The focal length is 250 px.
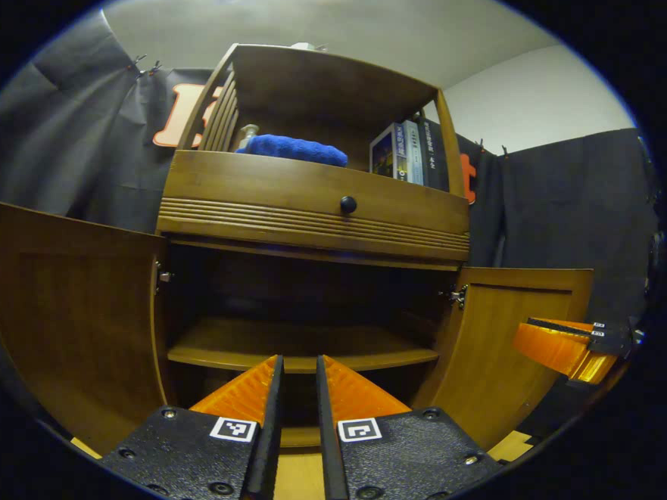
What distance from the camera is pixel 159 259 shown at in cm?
27.7

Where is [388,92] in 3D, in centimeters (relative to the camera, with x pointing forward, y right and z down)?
(55.7, 18.1, -51.8)

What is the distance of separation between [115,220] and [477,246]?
1420mm

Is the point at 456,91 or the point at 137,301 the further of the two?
the point at 456,91

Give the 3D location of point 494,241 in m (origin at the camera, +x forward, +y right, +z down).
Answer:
(0.990, 0.790, -0.039)

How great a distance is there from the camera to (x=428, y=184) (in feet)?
1.70

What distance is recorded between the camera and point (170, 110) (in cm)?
58.8

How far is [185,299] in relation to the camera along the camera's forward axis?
1.474ft

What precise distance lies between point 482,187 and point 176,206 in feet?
3.99

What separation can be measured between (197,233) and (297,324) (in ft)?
1.38

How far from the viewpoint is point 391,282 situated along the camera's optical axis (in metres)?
0.66

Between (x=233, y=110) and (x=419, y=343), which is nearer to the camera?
(x=419, y=343)

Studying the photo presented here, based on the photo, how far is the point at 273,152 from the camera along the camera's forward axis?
0.36m

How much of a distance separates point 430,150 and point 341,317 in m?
0.58

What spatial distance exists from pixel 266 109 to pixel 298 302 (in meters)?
0.73

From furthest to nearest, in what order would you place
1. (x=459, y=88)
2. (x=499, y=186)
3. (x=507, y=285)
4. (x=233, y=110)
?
(x=459, y=88) → (x=499, y=186) → (x=233, y=110) → (x=507, y=285)

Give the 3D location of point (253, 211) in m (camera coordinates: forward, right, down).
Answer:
(0.312, -0.108, -0.060)

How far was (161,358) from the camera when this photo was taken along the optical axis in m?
0.28

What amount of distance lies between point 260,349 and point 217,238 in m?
0.26

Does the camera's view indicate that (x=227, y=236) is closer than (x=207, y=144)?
Yes

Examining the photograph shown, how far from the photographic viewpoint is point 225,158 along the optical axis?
0.31 meters

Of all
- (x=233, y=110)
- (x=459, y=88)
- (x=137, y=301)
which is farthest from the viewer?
(x=459, y=88)

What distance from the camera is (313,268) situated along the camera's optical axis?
691 millimetres
